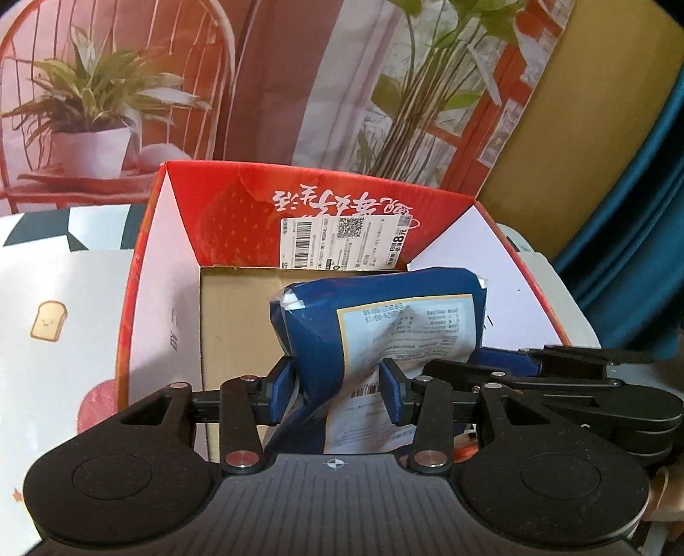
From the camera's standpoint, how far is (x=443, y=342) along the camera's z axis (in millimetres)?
158

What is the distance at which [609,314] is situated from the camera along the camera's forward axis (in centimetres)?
44.6

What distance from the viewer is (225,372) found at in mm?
241

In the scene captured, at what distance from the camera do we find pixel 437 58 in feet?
1.22

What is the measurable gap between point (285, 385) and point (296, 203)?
17.8cm

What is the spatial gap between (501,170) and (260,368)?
0.60 meters

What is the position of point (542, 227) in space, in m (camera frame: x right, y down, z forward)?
(0.466, -0.143, 0.615)

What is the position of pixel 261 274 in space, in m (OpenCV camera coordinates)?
(-0.077, -0.015, 0.311)

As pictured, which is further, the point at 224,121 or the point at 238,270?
the point at 224,121

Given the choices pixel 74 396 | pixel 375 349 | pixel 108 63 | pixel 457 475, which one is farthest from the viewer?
pixel 108 63

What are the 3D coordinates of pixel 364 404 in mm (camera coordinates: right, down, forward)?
(12, 54, 144)

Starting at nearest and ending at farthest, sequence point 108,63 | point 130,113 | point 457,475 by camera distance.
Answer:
point 457,475 < point 108,63 < point 130,113

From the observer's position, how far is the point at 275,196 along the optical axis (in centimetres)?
24.6

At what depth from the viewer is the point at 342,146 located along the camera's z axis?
18.92 inches

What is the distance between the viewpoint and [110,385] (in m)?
0.20

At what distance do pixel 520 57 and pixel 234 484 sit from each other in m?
0.64

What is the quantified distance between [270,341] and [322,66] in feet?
1.20

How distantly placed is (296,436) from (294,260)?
0.646 ft

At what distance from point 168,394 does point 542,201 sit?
2.416ft

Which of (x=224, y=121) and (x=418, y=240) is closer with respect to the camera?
(x=418, y=240)

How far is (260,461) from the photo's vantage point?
2.34 inches

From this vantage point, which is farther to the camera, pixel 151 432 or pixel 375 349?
pixel 375 349

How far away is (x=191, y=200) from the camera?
22.6cm
